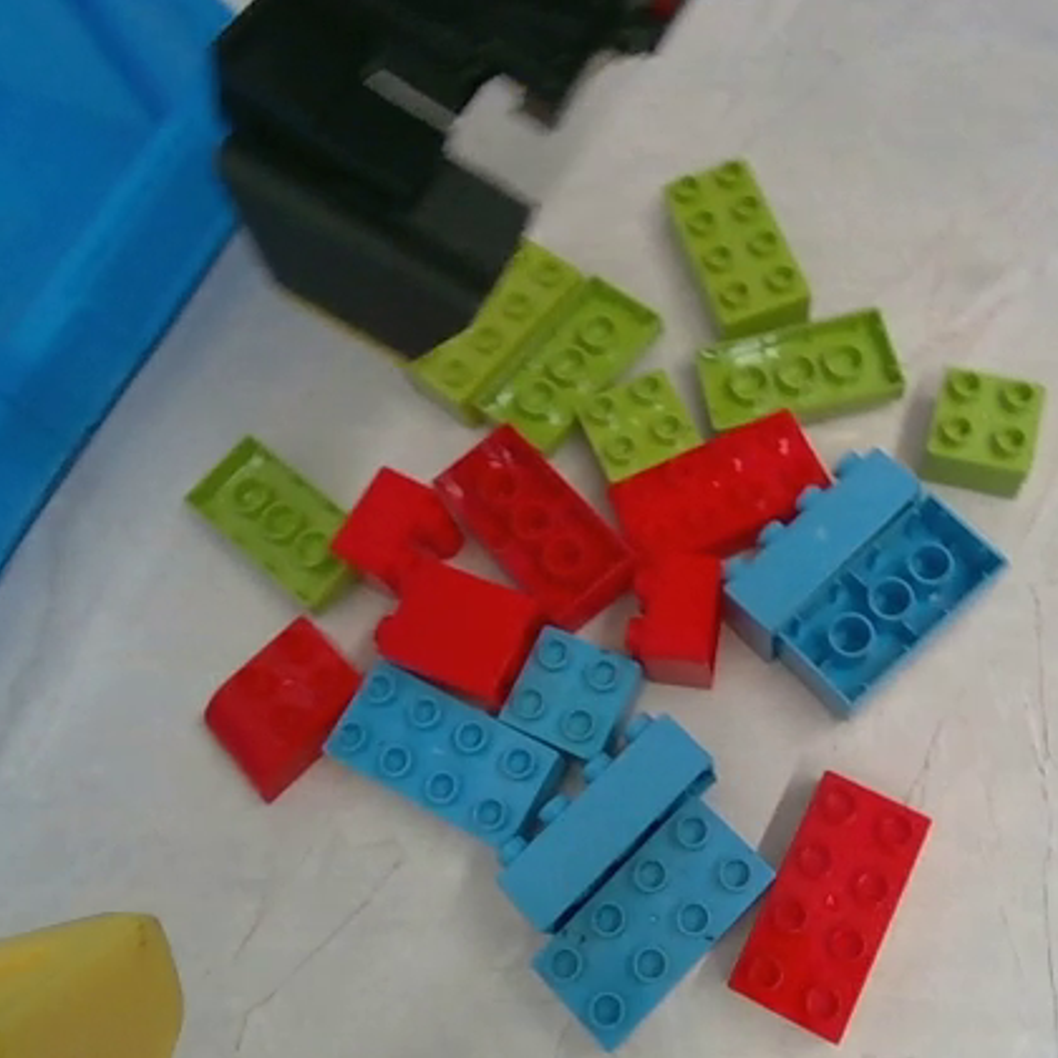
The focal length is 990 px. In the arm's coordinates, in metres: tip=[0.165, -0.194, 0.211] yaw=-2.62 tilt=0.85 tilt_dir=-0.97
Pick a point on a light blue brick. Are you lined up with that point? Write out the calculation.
Light blue brick: pixel (651, 918)
Where the gripper would land if it went straight down: (728, 987)
Error right in the picture ≈ -0.020 m
Error up in the picture ≈ 0.018 m
Picture right, in the arm's axes = (cos(yaw), sin(yaw)) = (cos(-2.62), sin(-2.62)) = (-0.867, -0.498)
Picture up, in the arm's axes = (-sin(yaw), cos(yaw)) = (0.498, -0.867)
Move = error right × picture right + error up × picture up = -0.020 × (-0.867, -0.498) + 0.018 × (0.498, -0.867) = (0.026, -0.006) m
New position = tip + move = (0.165, -0.194) + (0.026, -0.006) = (0.191, -0.200) m
Length of the move = √(0.026² + (-0.006)²) = 0.027 m
Lined up (within 0.02 m)? 0.027 ≥ 0.02, so no
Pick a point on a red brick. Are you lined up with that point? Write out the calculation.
Red brick: pixel (832, 903)
Where the gripper would land if it went straight down: (728, 987)
Error right in the picture ≈ 0.028 m
Error up in the picture ≈ 0.021 m
Picture right, in the arm's axes = (cos(yaw), sin(yaw)) = (cos(-2.62), sin(-2.62)) = (-0.867, -0.498)
Picture up, in the arm's axes = (-sin(yaw), cos(yaw)) = (0.498, -0.867)
Move = error right × picture right + error up × picture up = 0.028 × (-0.867, -0.498) + 0.021 × (0.498, -0.867) = (-0.014, -0.032) m
New position = tip + move = (0.165, -0.194) + (-0.014, -0.032) = (0.151, -0.226) m
Length of the move = √((-0.014)² + (-0.032)²) = 0.035 m
Lined up (within 0.02 m)? 0.035 ≥ 0.02, so no
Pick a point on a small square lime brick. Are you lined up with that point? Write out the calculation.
Small square lime brick: pixel (983, 421)
Where the gripper would land if it went straight down: (728, 987)
Error right in the picture ≈ 0.085 m
Error up in the picture ≈ 0.161 m
Picture right, in the arm's axes = (cos(yaw), sin(yaw)) = (cos(-2.62), sin(-2.62)) = (-0.867, -0.498)
Picture up, in the arm's axes = (-sin(yaw), cos(yaw)) = (0.498, -0.867)
Move = error right × picture right + error up × picture up = 0.085 × (-0.867, -0.498) + 0.161 × (0.498, -0.867) = (0.006, -0.182) m
New position = tip + move = (0.165, -0.194) + (0.006, -0.182) = (0.171, -0.376) m
Length of the move = √(0.006² + (-0.182)²) = 0.182 m
Lined up (within 0.02 m)? 0.182 ≥ 0.02, so no
